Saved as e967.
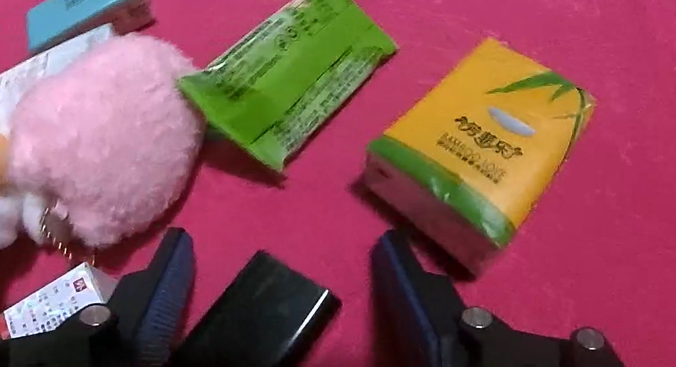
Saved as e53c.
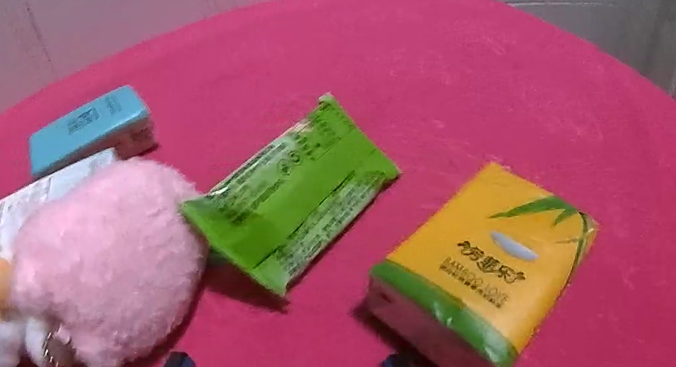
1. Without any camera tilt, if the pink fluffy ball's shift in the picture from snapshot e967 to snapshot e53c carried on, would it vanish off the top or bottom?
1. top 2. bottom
2. bottom
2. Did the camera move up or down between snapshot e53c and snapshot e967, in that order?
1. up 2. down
2. down
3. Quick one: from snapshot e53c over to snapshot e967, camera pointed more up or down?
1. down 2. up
1. down
